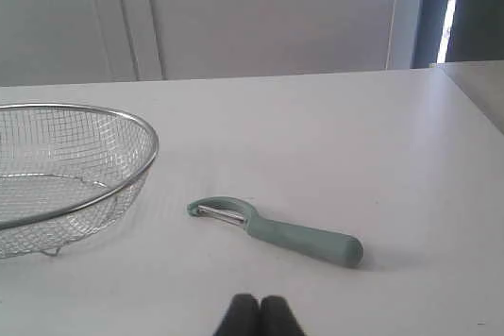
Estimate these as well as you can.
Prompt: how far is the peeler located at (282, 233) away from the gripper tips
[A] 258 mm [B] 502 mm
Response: [A]

